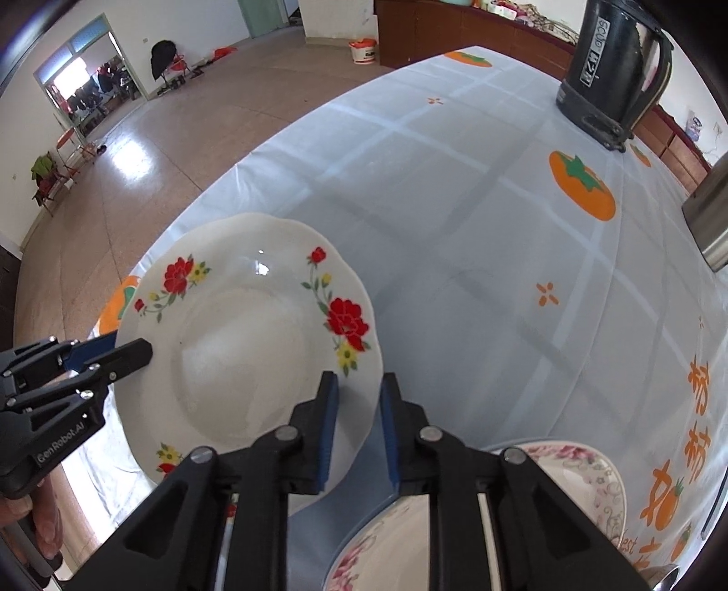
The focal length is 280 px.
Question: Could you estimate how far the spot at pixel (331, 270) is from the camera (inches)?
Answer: 5 inches

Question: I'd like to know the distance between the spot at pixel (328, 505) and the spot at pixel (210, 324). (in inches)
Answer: 5 inches

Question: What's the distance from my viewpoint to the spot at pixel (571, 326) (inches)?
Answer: 6 inches

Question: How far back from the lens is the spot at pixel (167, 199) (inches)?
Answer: 57 inches

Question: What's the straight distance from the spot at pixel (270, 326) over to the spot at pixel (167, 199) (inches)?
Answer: 77 inches

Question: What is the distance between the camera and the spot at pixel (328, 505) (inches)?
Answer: 5 inches

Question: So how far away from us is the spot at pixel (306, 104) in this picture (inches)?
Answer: 65 inches

